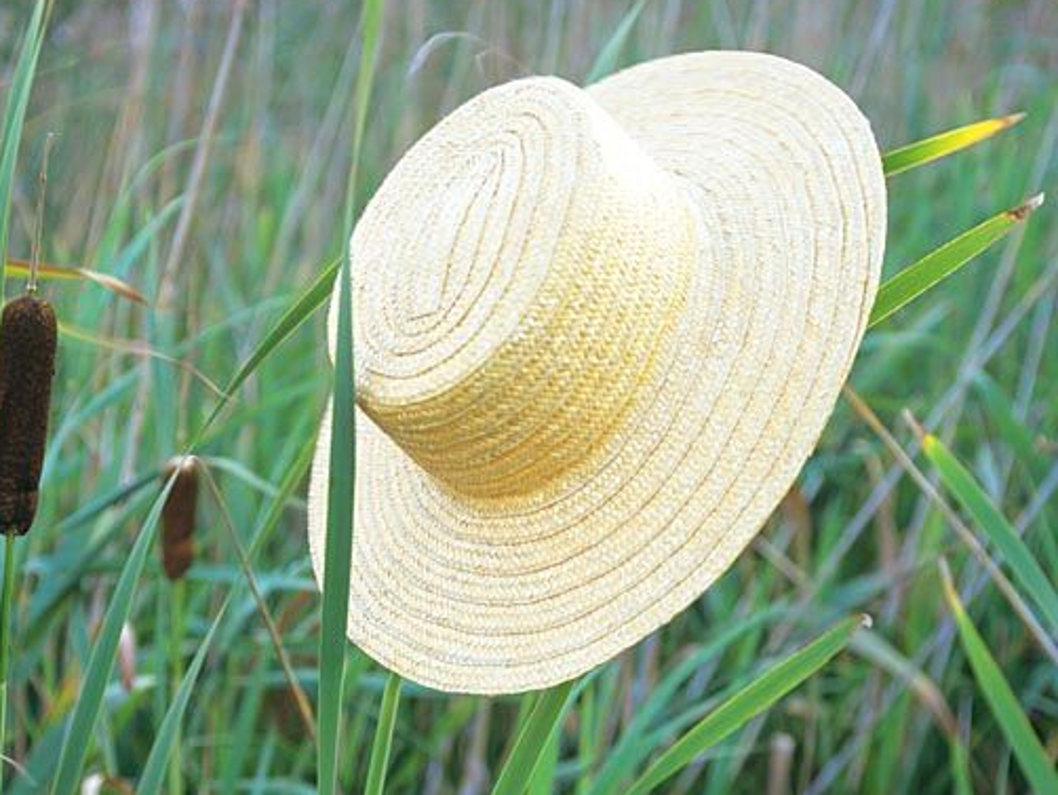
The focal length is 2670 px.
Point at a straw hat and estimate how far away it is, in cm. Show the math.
Position in the image: (595, 357)
Endpoints: (399, 667), (785, 60)
Size in pixels = √((785 − 399)² + (667 − 60)²) = 719 px
Real size ≈ 34.7 cm
Depth = focal length × real size / size in pixels = 2670 × 34.7 / 719 = 128.9 cm
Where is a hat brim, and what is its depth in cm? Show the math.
Position in the image: (683, 420)
Endpoints: (437, 686), (854, 110)
Size in pixels = √((854 − 437)² + (686 − 110)²) = 711 px
Real size ≈ 34.4 cm
Depth = focal length × real size / size in pixels = 2670 × 34.4 / 711 = 129.2 cm
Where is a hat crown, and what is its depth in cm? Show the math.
Position in the image: (517, 289)
Endpoints: (449, 488), (580, 91)
Size in pixels = √((580 − 449)² + (488 − 91)²) = 418 px
Real size ≈ 20.0 cm
Depth = focal length × real size / size in pixels = 2670 × 20.0 / 418 = 127.8 cm
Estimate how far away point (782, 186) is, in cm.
130.7
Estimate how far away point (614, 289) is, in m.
1.262
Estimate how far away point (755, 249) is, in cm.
129.3
